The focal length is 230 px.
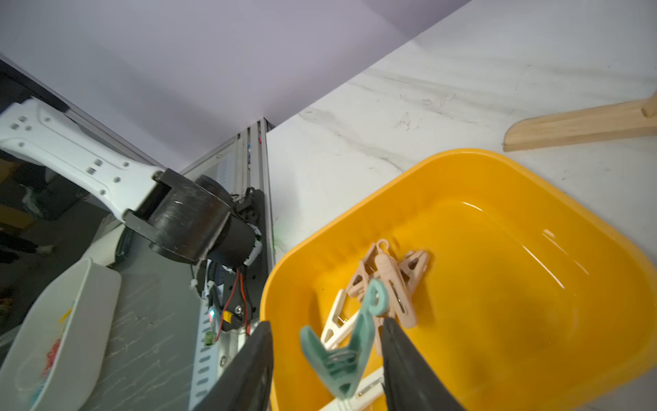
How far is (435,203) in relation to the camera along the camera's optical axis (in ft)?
0.792

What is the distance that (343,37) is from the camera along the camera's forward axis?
0.444 m

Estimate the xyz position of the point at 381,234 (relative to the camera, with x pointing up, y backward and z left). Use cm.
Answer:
(-3.4, -25.3, -6.3)

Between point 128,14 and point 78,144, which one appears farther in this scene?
point 128,14

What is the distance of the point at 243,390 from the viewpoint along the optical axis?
0.213 feet

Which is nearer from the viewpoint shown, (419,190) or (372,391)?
(372,391)

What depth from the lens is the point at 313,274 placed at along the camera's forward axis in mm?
257

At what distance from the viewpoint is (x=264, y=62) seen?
1.477 ft

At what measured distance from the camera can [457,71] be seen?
1.104ft

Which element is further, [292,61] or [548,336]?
[292,61]

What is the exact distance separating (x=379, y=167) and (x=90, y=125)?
57.5 centimetres

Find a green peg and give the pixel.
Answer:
(340, 356)

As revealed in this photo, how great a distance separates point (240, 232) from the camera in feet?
0.990

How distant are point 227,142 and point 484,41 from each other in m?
0.529

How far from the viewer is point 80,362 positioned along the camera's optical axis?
1.115 feet

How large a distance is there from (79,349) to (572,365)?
565 millimetres

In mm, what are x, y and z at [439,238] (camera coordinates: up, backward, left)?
(-35, -232, -116)

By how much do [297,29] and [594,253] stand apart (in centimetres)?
47.8
